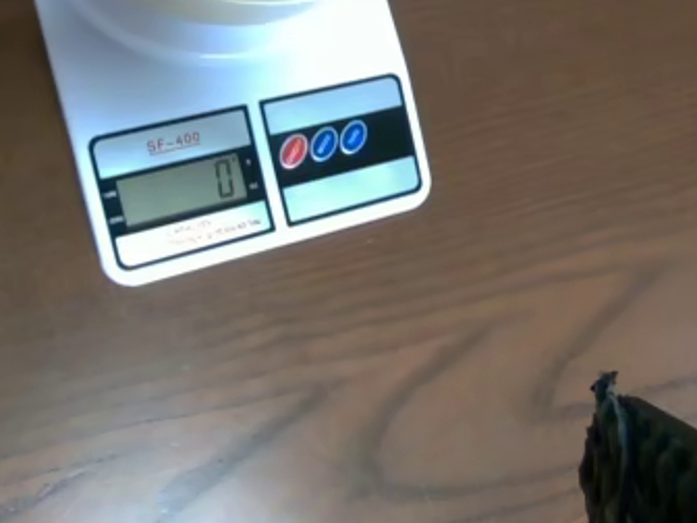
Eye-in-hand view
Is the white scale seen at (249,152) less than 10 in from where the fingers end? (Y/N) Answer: Y
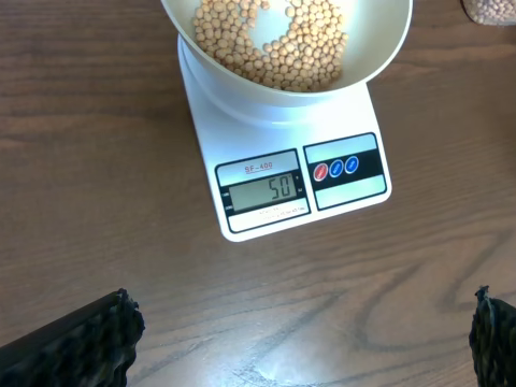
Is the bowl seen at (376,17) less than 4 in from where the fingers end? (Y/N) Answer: N
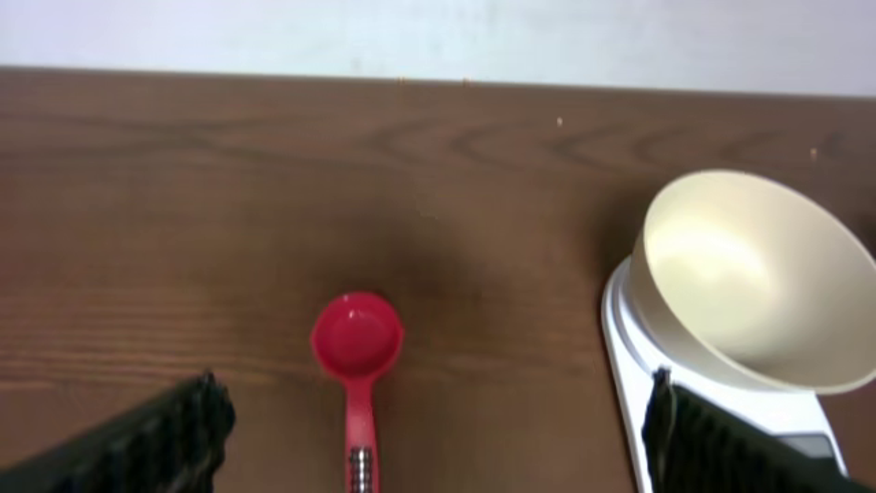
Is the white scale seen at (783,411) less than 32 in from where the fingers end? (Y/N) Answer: Y
